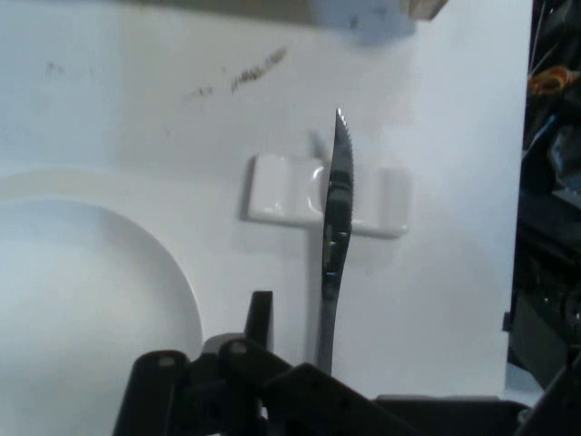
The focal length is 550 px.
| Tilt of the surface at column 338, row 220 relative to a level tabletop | 7 degrees |
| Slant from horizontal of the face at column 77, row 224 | 33 degrees |
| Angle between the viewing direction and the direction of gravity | 9 degrees |
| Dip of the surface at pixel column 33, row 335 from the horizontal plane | 0 degrees |
